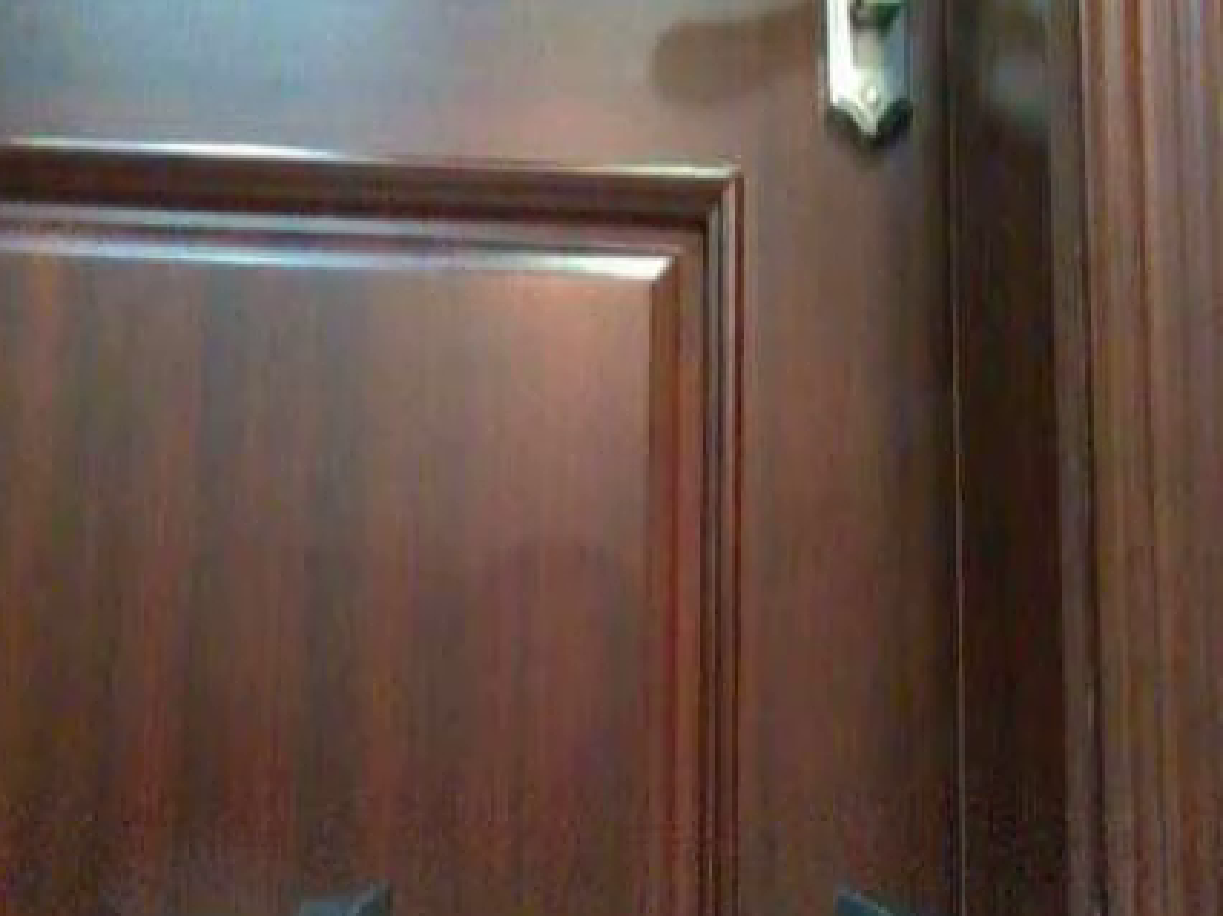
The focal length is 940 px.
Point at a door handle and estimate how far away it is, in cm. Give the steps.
Location: (874, 81)
Opposite edges: (824, 24), (904, 23)
Size in the image = √((904 - 824)² + (24 - 23)²) = 80 px
Actual size ≈ 4.2 cm
Distance = focal length × actual size / size in the image = 940 × 4.2 / 80 = 49.4 cm
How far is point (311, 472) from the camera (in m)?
0.474
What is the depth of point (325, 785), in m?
0.461
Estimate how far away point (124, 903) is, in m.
0.451
